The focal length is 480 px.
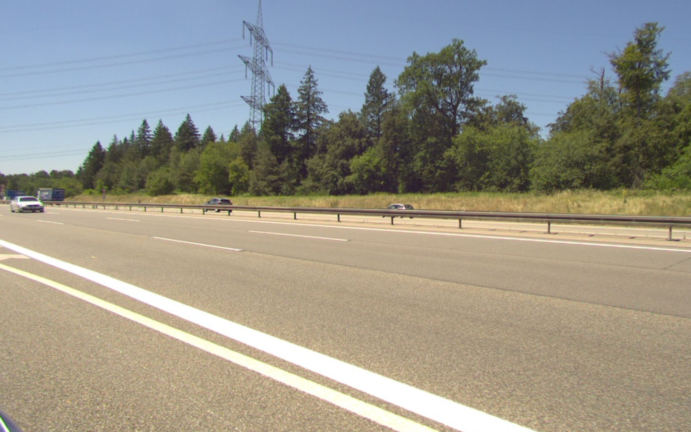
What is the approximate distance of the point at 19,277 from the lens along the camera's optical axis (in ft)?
29.7

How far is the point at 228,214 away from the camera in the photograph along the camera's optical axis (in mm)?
35158

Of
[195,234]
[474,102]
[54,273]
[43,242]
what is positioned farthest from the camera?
[474,102]

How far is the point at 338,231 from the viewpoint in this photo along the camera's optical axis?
62.8 feet

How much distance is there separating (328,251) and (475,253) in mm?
3716

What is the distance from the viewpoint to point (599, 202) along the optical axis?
39.0 meters

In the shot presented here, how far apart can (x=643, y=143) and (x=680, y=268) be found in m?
56.9

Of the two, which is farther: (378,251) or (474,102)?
(474,102)

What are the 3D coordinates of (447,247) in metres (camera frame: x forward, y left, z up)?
(13.09, -2.83, -0.84)

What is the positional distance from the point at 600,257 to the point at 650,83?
6590 cm

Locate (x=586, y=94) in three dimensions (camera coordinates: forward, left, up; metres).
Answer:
(73.09, -38.79, 18.95)

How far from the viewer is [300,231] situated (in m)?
19.5

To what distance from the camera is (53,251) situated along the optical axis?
533 inches

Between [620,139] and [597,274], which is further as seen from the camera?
[620,139]

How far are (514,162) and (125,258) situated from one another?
61.6 m

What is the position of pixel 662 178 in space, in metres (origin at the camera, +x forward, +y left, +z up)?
(52.35, -36.67, 4.12)

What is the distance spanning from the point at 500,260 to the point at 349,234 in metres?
8.28

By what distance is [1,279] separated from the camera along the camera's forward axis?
29.3 ft

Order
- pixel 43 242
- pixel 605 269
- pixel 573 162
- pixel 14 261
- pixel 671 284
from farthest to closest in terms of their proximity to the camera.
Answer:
1. pixel 573 162
2. pixel 43 242
3. pixel 14 261
4. pixel 605 269
5. pixel 671 284

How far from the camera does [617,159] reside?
55412 mm

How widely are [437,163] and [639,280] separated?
69103 mm

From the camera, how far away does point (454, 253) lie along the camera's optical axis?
11444mm

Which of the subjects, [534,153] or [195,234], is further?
[534,153]
